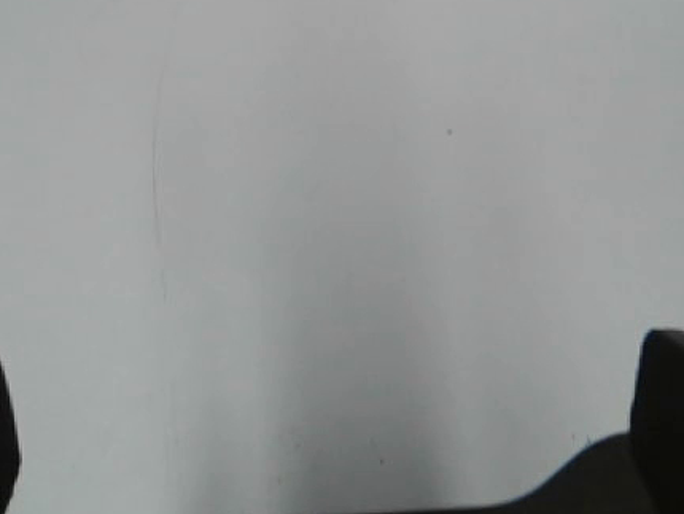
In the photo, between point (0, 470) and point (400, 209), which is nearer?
point (0, 470)

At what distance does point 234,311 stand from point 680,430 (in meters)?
0.237

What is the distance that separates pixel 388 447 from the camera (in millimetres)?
318

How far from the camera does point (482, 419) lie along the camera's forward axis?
0.324 meters

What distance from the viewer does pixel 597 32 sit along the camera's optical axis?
1.212 ft

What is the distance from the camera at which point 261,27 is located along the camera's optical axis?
361 mm

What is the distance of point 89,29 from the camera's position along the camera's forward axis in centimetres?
35.6

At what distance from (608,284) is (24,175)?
0.256 m

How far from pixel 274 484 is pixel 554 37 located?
23.6 centimetres

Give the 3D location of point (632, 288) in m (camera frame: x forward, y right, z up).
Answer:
(0.342, 0.124, -0.013)

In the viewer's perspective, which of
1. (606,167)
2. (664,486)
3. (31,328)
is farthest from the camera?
(606,167)

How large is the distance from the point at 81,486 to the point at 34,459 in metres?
0.022

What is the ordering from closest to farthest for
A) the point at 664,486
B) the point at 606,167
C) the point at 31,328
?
1. the point at 664,486
2. the point at 31,328
3. the point at 606,167

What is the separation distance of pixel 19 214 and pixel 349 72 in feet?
0.518

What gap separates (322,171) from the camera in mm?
347

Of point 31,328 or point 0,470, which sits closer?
point 0,470

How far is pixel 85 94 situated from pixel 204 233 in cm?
8.4

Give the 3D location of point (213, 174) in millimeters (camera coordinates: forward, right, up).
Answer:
(343, -56, 36)

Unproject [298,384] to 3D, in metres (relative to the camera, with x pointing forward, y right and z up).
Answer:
(0.323, -0.018, -0.052)

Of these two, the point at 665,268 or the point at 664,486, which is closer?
the point at 664,486

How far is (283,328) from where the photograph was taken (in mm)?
328

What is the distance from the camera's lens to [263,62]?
35.7 cm

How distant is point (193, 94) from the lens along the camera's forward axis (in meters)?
0.352
